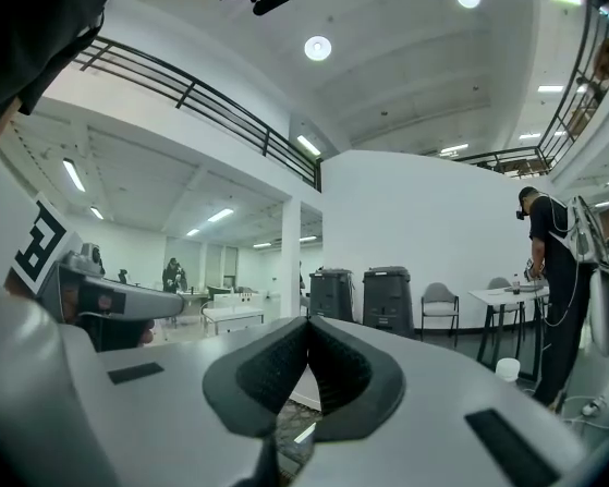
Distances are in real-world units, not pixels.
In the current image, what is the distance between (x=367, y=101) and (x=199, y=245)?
7725mm

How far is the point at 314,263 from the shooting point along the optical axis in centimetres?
593.0

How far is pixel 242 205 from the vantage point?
357.8cm

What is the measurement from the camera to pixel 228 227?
4.895 meters

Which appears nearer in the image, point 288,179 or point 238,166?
point 238,166

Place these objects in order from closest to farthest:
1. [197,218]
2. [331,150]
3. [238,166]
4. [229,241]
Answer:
1. [238,166]
2. [197,218]
3. [331,150]
4. [229,241]

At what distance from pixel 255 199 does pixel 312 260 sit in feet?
11.016

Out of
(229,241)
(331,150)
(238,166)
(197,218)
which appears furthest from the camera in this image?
(229,241)

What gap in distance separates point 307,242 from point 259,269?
7.325 feet

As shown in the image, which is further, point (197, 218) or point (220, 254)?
point (220, 254)

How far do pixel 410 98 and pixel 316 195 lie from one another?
4517 mm

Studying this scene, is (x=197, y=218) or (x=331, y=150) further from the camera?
(x=331, y=150)

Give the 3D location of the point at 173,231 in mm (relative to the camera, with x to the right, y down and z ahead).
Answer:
(-4565, -378, 4880)

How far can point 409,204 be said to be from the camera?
238.1 cm

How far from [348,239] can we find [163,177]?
3.503 metres

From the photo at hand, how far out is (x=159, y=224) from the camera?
4.369m

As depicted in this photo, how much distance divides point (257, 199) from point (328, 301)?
2.453 m

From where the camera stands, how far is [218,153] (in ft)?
5.718

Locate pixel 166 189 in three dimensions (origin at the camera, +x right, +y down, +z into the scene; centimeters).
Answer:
(-271.6, -103.8, 257.6)

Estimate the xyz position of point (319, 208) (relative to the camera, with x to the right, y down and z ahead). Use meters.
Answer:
(0.314, -0.718, 3.327)

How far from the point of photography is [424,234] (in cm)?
218.5

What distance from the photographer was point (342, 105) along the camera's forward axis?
4.181 m

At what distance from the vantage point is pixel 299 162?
3.421 meters
